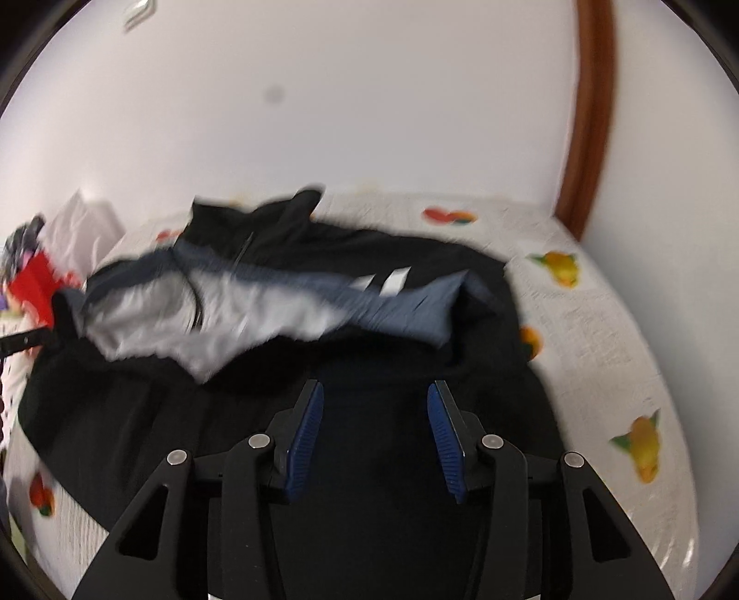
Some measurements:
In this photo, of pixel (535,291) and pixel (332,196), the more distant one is pixel (332,196).
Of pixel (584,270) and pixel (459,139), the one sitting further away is pixel (459,139).
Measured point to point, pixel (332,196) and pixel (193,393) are 14.7 inches apart.
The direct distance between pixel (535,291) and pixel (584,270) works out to 4.2 inches.
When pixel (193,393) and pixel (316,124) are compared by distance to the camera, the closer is pixel (193,393).
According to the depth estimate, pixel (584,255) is 12.6 inches from the camera.
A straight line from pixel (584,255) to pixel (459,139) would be 10.4 inches long.
